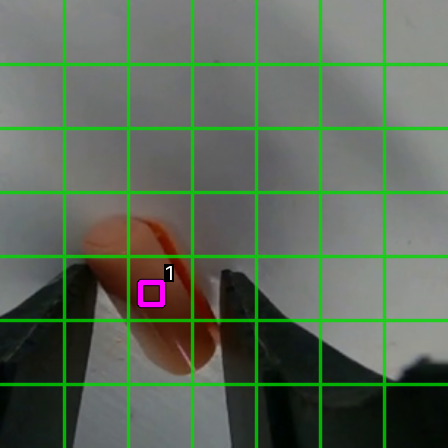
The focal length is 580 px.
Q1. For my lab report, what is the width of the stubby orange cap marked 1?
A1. 21 mm

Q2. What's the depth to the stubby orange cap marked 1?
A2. 137 mm

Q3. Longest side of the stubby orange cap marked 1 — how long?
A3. 44 mm

